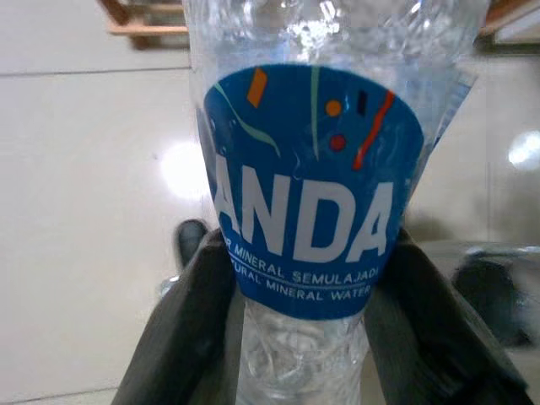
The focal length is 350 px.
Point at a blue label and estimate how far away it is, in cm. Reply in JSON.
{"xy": [317, 194], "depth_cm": 5.7}
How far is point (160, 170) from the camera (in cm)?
60.9
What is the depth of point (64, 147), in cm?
58.9
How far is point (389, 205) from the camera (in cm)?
6.1
